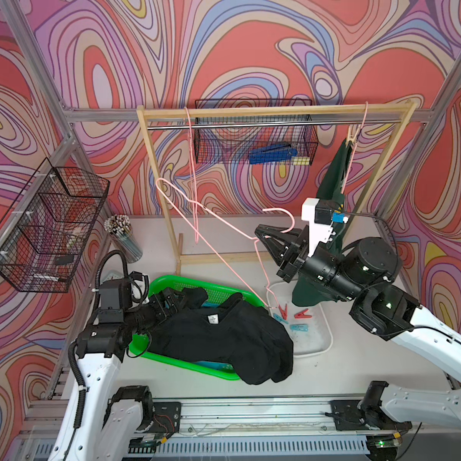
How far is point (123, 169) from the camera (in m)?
1.091
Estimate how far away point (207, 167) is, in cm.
109.3
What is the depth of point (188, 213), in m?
1.262
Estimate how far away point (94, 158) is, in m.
1.032
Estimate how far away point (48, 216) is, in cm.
81.1
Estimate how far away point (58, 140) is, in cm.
90.9
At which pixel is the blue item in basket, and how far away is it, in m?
(266, 154), 0.836 m
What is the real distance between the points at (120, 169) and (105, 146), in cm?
10.1
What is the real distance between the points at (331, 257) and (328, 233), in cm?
4.9
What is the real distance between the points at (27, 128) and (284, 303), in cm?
92.5
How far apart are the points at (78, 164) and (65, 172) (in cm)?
9.2
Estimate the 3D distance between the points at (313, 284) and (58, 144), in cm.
90.3
